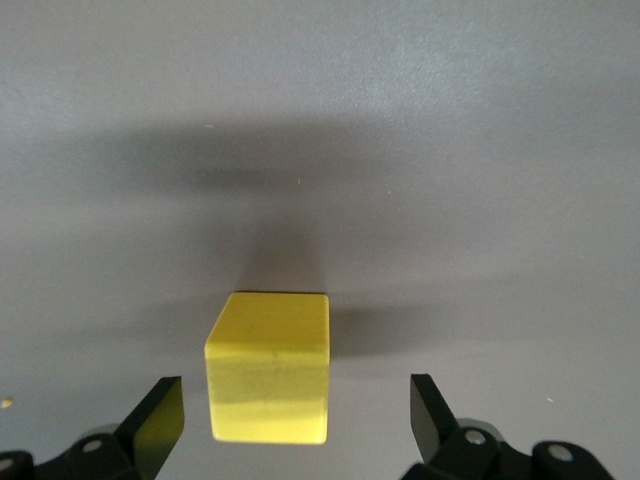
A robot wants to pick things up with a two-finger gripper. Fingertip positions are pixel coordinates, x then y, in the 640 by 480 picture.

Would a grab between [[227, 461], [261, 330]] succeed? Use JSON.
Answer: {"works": false, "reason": "finger_hits_object"}

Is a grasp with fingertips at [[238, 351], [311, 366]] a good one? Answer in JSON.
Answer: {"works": false, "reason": "too_narrow"}

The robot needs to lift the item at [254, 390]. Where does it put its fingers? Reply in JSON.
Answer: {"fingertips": [[199, 352], [352, 355]]}

